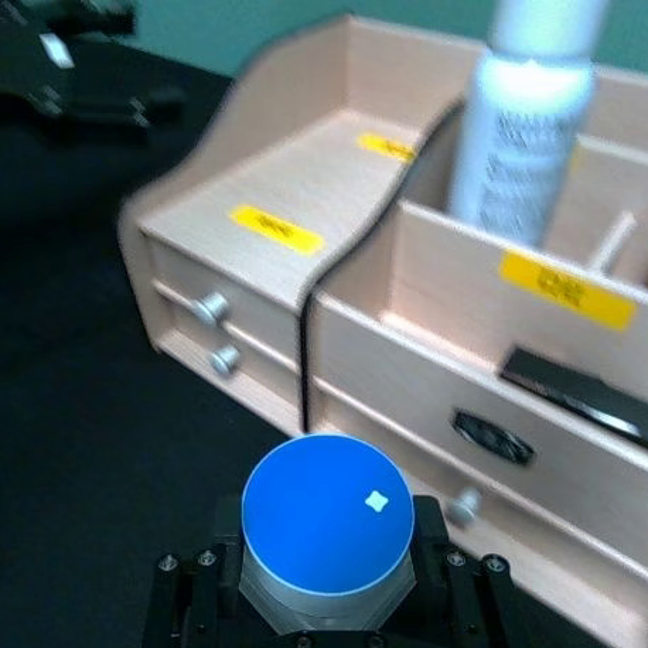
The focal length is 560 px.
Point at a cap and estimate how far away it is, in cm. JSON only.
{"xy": [546, 29], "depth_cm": 17.8}
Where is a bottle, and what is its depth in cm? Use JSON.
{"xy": [534, 81], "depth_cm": 18.8}
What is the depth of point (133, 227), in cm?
27.0
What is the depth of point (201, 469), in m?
0.265
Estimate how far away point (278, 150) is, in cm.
32.2
